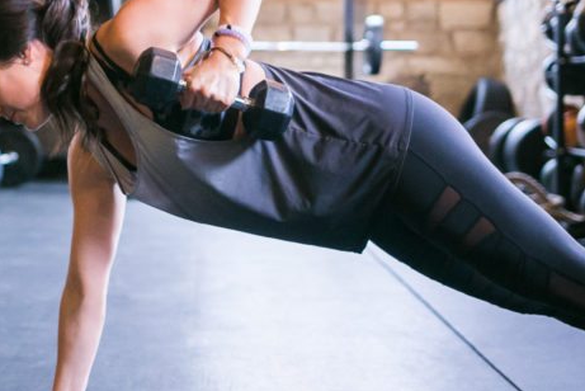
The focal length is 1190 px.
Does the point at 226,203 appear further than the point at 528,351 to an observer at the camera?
No

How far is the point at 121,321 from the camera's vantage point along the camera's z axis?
347 centimetres

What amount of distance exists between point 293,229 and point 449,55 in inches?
322

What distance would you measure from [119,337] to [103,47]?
1811 millimetres

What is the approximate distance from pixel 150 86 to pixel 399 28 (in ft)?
27.6

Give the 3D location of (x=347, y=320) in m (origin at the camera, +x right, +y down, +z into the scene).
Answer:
(0.16, 0.37, 3.50)

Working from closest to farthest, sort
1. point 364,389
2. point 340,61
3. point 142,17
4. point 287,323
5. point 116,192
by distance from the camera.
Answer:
point 142,17 < point 116,192 < point 364,389 < point 287,323 < point 340,61

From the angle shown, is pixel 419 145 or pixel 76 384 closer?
pixel 419 145

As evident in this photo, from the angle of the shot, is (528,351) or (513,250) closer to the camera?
(513,250)

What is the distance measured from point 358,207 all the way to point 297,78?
194 millimetres

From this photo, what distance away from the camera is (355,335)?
129 inches

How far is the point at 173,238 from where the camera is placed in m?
5.58

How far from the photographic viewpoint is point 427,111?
1629 millimetres

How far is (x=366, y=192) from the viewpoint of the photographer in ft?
5.22

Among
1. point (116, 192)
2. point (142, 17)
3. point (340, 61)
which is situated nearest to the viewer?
point (142, 17)

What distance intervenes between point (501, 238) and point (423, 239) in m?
0.11

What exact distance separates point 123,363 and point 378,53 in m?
4.98

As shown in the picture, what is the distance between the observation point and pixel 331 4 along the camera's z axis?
9.62 m

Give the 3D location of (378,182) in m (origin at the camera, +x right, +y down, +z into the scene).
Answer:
(0.12, -0.02, 1.59)

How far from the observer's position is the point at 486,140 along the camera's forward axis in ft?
27.9

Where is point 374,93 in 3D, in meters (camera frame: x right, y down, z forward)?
(0.11, -0.14, 1.61)

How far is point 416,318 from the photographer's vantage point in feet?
11.6

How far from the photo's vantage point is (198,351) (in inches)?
120
